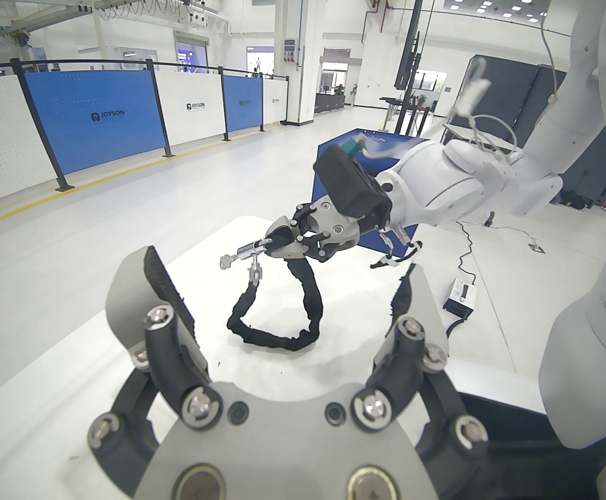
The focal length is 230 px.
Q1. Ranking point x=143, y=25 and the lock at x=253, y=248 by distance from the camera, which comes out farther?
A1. point x=143, y=25

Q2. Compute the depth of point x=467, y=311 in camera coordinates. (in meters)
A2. 1.19 metres

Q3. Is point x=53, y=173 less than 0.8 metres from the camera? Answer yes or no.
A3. no

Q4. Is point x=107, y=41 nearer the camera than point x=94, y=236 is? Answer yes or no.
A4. no

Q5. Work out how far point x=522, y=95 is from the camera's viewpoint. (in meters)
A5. 2.33 metres

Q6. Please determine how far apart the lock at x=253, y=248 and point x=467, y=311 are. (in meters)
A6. 1.40 metres

